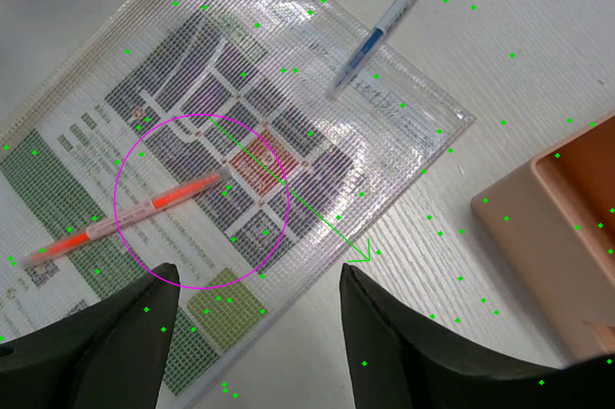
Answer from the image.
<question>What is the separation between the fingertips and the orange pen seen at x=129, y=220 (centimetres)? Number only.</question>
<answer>16.9</answer>
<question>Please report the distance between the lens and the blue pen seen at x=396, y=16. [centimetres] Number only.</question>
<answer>29.1</answer>
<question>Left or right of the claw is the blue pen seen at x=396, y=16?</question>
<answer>right</answer>
